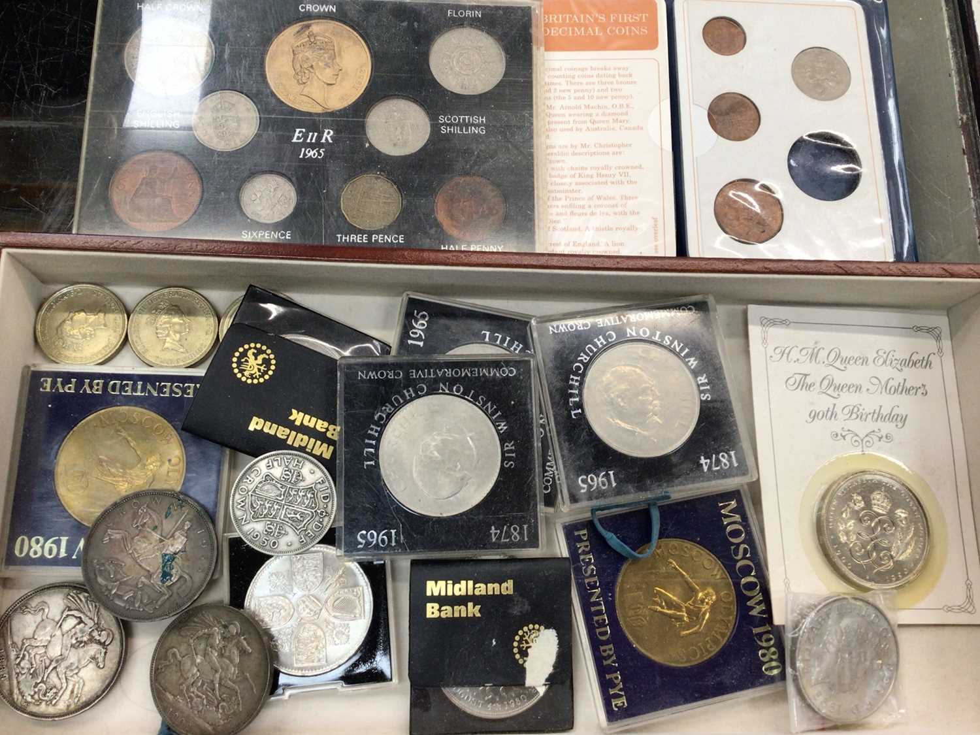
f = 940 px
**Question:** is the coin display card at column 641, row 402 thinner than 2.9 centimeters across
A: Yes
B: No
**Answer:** B

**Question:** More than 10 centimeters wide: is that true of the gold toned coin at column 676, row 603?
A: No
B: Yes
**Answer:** A

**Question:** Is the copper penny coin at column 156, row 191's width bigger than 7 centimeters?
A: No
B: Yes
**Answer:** A

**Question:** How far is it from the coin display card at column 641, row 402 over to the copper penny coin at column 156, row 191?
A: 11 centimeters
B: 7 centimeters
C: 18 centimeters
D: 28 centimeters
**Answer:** C

